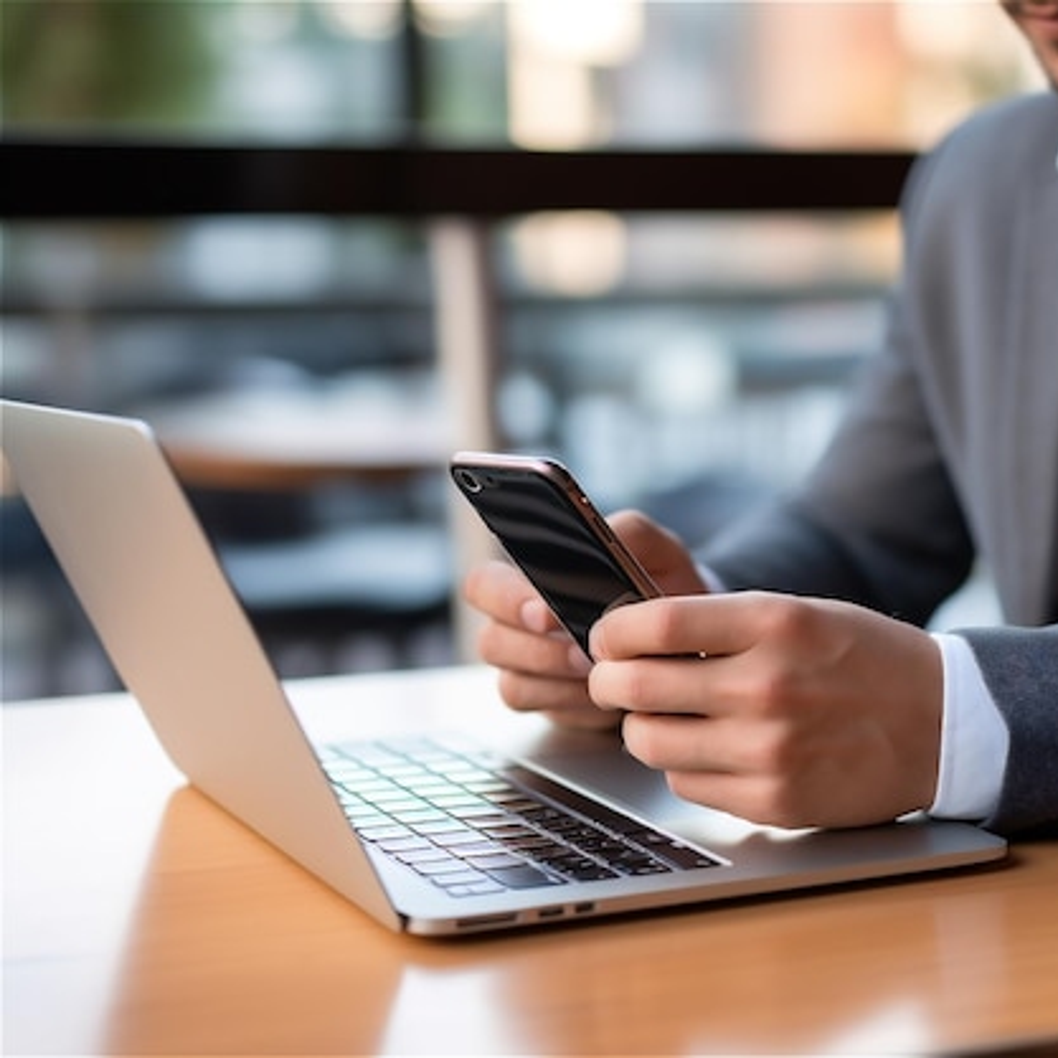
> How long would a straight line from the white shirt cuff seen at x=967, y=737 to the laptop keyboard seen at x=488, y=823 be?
about 0.23 metres
